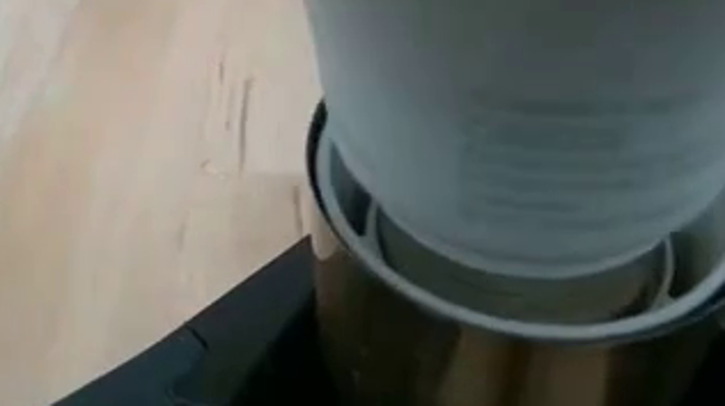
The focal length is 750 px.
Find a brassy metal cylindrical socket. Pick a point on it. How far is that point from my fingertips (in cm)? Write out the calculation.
Where the fingertips would meet: pixel (487, 267), depth ≈ 11.0 cm
Brassy metal cylindrical socket: pixel (512, 379), depth ≈ 6.8 cm
Forward = object depth − fingertip depth = 6.8 − 11.0 = -4.2 cm
Right of the fingertips ≈ -0.1 cm
Down from the fingertips ≈ 0.3 cm
Total distance = √(forward² + right² + down²) = √((-4.2)² + (-0.1)² + 0.3²) = 4.2 cm
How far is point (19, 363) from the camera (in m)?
0.13
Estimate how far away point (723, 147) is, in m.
0.06
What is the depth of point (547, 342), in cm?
6.4
